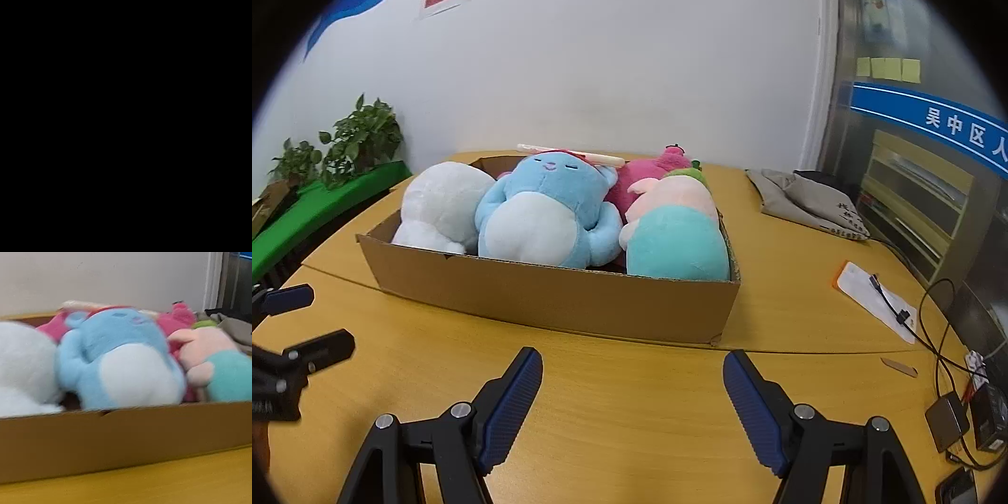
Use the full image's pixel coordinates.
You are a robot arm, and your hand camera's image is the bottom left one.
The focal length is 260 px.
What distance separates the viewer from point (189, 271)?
1001 mm

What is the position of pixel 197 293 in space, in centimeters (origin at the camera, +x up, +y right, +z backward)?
(37.1, 31.0, -105.3)

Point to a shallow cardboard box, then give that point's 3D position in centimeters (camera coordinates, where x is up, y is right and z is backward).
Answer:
[89, 446], at (-6.5, -3.4, -24.1)

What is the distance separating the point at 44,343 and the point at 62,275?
0.734 m

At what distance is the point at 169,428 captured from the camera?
10.55 inches

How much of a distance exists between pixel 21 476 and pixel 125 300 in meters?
0.890

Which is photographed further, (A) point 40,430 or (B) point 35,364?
(B) point 35,364

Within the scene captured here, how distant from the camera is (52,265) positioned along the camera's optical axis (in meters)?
0.890

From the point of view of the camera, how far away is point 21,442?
210 millimetres

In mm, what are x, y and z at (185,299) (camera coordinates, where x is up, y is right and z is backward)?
(339, 255, -1057)

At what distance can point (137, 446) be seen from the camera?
266mm

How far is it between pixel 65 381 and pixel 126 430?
9.0 cm

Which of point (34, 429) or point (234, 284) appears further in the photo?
point (234, 284)

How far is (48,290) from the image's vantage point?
3.054 ft

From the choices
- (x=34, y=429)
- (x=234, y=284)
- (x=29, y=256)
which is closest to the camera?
(x=34, y=429)

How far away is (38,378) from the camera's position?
270mm

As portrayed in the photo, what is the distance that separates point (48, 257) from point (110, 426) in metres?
0.847

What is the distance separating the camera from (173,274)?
99.7 centimetres
